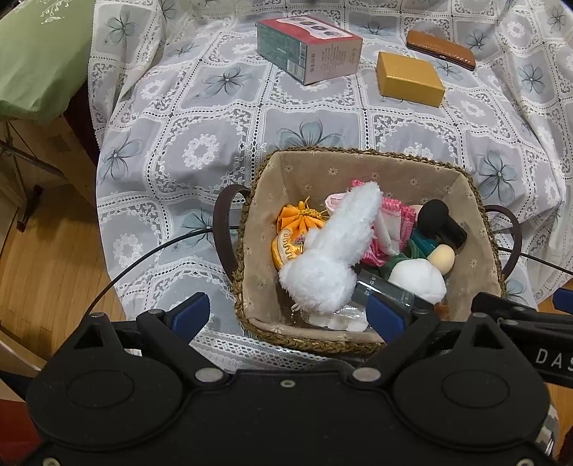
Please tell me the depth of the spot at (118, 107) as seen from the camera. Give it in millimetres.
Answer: ~311 mm.
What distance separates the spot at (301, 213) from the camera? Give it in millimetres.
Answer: ~257 mm.
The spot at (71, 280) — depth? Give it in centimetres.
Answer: ~77.6 cm.
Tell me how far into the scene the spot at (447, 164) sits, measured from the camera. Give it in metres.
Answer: ~0.244 m.
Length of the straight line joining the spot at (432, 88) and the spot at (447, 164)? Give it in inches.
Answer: ~4.4 in.
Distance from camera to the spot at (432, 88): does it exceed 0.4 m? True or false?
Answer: False.
